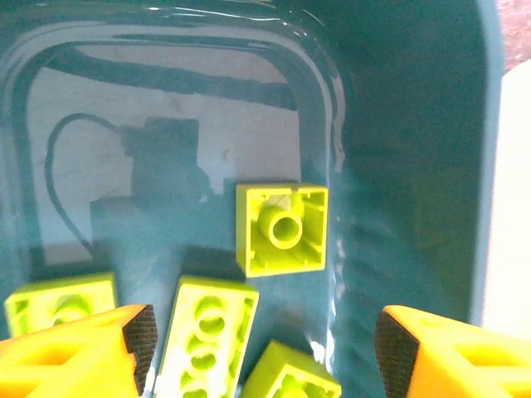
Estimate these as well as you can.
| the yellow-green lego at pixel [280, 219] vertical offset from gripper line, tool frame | Up 0.9 cm |
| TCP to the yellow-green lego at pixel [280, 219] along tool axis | 4.3 cm |
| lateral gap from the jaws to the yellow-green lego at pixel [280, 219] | Right 0.6 cm |
